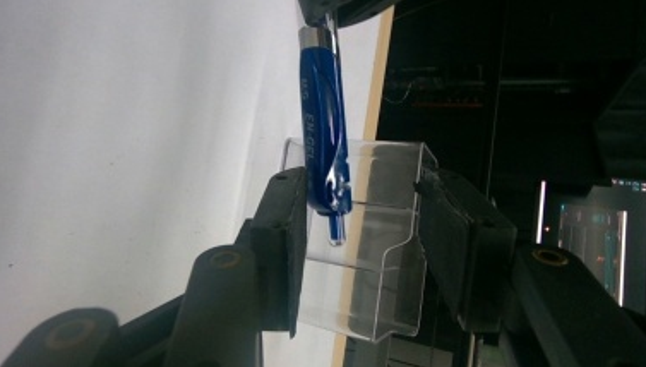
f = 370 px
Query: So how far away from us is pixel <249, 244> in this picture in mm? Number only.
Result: 72
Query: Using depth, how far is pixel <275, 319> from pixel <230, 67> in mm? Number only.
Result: 178
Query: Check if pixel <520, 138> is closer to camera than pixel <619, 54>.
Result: no
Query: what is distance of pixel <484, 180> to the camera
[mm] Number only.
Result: 1145
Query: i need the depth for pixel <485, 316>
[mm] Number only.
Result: 75
